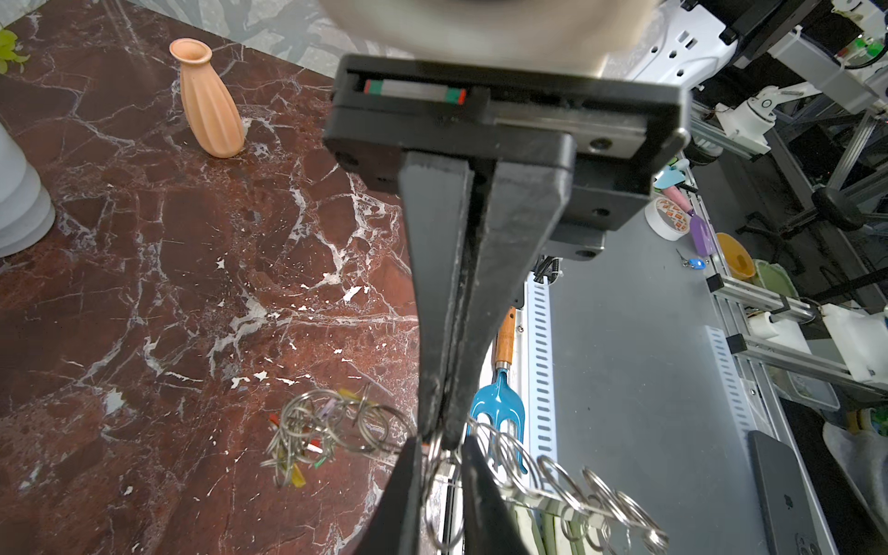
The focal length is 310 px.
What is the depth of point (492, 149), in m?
0.082
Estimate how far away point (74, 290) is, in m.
0.326
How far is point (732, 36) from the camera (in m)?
0.285
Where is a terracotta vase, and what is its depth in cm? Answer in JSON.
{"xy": [212, 96], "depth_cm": 37.9}
